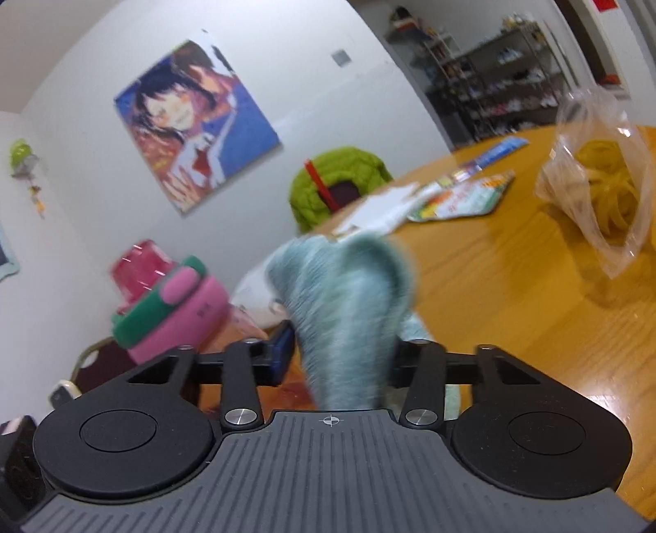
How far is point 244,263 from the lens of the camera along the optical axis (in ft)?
5.52

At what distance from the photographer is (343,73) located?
58.50 inches

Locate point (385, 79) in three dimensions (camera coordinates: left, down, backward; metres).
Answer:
(-0.285, -1.043, -1.527)

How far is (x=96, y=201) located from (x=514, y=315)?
205.0cm

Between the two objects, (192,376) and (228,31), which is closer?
(192,376)

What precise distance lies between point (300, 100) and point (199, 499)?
5.654 ft

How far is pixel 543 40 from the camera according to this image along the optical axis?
154.0cm

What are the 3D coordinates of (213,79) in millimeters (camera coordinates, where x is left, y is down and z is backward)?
(671, -998, -1372)

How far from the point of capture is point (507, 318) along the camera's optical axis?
0.21m

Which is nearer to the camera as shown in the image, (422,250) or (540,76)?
(422,250)

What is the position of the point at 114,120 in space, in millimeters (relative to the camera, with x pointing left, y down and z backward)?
(1313, -833, -1315)

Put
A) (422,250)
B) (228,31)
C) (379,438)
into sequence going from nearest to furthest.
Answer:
(379,438) < (422,250) < (228,31)

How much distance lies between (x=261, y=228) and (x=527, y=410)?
5.462ft

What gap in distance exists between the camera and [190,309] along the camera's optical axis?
0.499ft

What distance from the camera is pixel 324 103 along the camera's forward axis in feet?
4.97

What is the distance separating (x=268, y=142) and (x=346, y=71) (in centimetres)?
59.8

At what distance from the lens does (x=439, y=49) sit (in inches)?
107.57

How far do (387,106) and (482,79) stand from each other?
1806 millimetres

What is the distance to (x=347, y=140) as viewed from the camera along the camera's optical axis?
5.209ft

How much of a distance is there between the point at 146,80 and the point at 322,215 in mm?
1336

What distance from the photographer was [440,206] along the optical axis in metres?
0.44

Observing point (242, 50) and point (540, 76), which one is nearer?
point (242, 50)

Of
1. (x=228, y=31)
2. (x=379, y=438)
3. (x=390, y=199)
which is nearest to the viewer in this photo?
(x=379, y=438)
